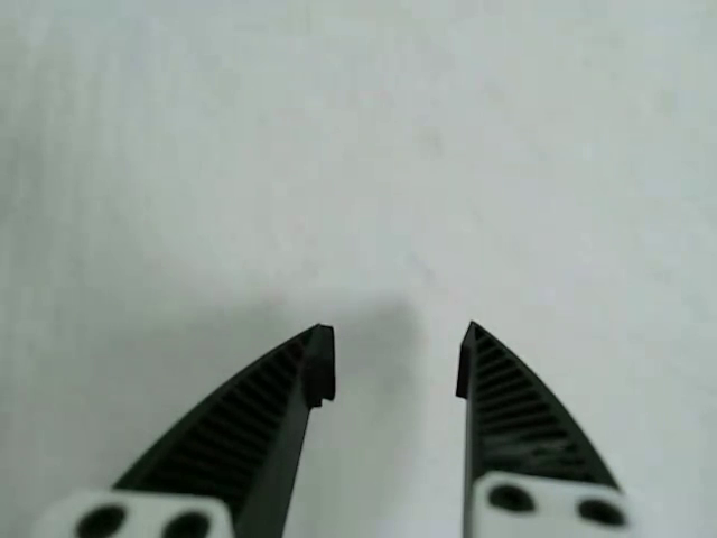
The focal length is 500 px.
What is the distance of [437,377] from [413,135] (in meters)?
0.080

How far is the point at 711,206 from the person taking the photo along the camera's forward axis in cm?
16.8

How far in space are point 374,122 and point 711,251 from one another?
11.9 centimetres

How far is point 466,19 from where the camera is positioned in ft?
0.576

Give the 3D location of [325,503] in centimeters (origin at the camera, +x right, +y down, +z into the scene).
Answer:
(-1.0, 7.1, 15.4)

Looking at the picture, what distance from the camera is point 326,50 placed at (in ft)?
0.566

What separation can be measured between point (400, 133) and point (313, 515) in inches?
4.88

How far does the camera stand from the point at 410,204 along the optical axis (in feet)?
0.547

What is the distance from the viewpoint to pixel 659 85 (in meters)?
0.173

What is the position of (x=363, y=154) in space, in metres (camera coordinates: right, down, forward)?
(0.002, -0.038, 0.169)

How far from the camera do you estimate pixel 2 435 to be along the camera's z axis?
14.9 cm

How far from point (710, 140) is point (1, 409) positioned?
24.1 cm

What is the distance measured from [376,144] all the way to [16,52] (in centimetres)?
12.1

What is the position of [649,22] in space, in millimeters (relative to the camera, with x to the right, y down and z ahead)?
(101, -85, 175)

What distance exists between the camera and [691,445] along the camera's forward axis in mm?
159

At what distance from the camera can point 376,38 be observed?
0.174 meters

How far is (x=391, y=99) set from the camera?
0.172 metres
